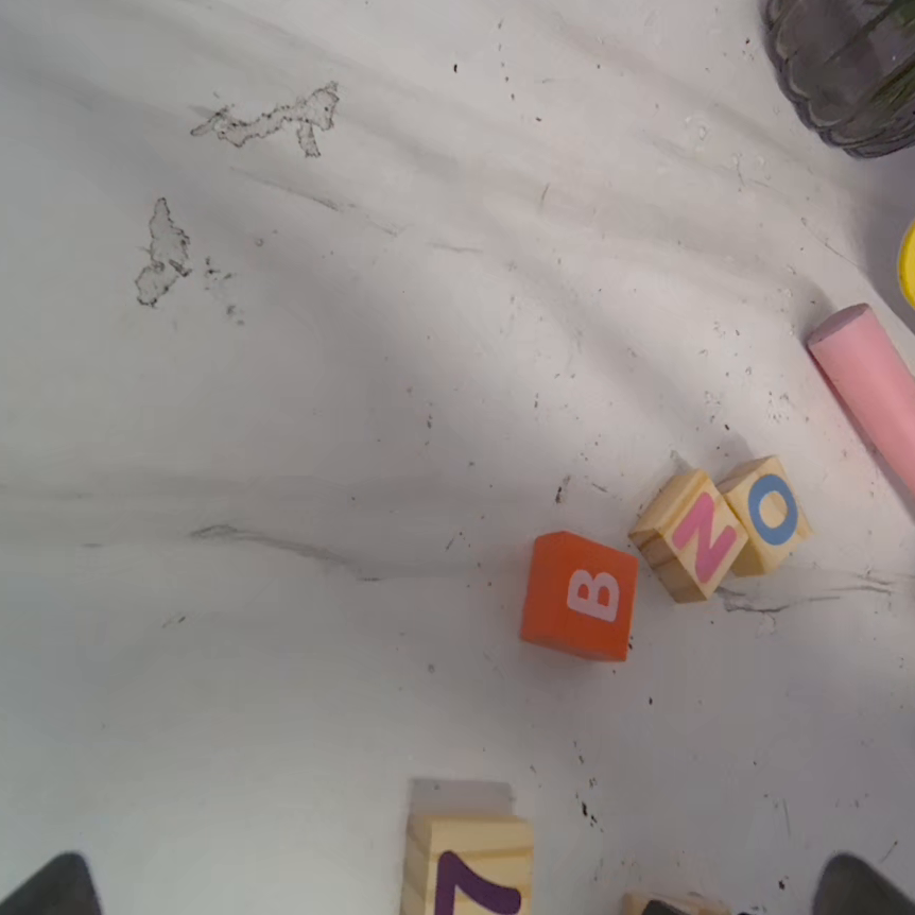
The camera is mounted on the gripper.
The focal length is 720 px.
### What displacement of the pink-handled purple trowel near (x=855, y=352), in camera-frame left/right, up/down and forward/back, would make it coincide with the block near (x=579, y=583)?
left: 12.0 cm, then down: 7.6 cm, then back: 7.4 cm

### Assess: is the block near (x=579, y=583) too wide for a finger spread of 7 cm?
no

